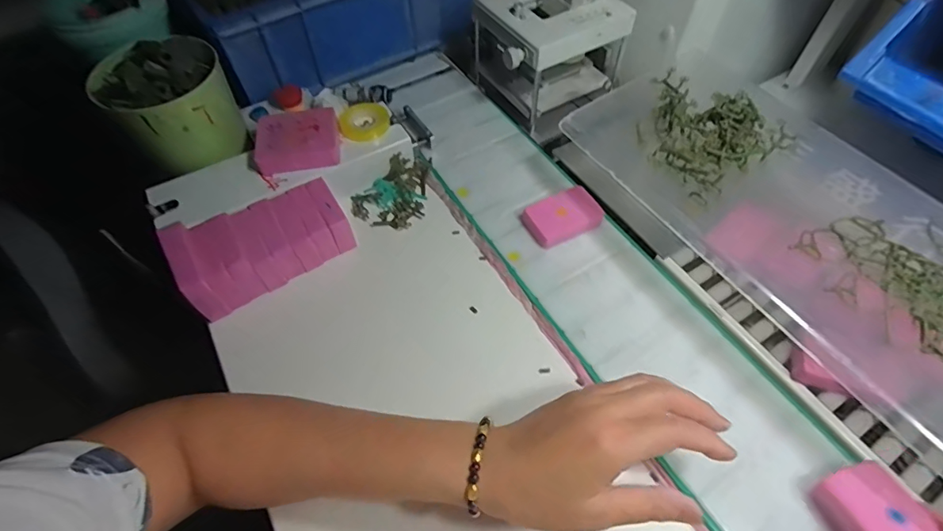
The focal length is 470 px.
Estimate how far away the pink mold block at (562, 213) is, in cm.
46.4
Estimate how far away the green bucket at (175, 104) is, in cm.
46.6
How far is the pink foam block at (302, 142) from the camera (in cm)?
46.6
